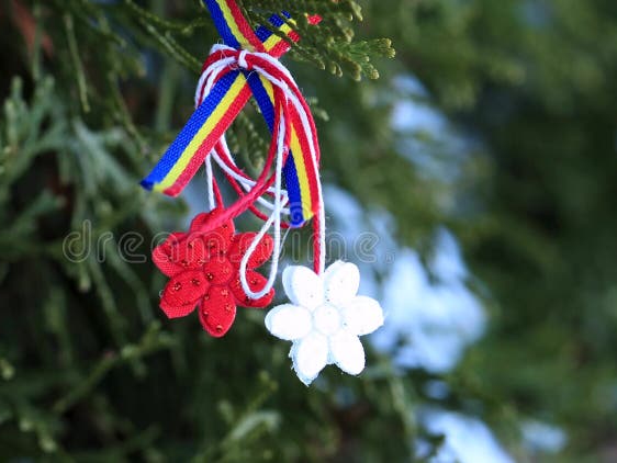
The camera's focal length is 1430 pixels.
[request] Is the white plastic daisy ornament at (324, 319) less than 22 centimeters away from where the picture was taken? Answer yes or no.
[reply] no
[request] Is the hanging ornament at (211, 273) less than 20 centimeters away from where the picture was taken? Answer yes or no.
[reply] no
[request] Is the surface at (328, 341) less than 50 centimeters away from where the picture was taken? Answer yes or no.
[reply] yes
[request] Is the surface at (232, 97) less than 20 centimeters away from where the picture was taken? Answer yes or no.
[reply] no
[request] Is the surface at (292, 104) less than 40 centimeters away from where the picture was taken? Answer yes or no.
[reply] yes
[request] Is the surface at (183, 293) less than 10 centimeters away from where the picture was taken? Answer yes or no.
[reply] no
